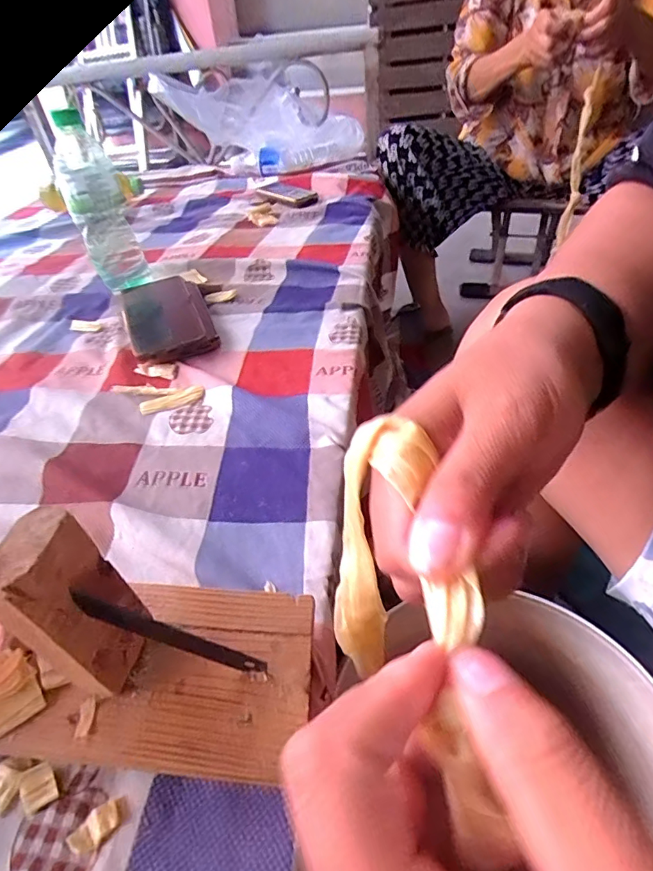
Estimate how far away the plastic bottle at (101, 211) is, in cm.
59.6
